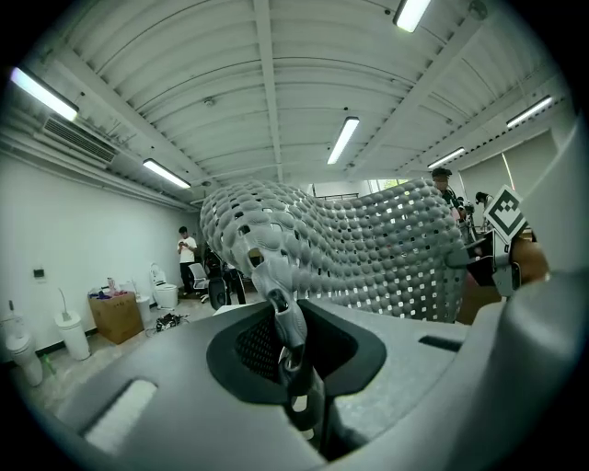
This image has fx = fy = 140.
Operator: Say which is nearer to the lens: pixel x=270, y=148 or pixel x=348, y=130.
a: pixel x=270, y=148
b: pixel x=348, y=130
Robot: b
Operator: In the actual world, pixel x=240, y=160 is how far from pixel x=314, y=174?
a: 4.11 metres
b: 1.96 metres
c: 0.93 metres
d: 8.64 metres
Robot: b
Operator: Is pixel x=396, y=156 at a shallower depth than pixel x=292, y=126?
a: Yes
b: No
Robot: b
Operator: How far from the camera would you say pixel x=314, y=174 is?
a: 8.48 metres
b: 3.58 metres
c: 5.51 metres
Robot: b
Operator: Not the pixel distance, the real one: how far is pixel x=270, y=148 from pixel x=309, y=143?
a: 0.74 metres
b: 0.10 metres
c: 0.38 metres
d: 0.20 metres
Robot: a
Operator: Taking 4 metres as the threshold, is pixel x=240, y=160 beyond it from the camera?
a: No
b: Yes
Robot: a
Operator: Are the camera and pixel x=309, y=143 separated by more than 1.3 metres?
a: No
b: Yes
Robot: b
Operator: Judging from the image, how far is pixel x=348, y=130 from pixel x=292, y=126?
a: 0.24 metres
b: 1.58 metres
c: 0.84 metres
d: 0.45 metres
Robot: c
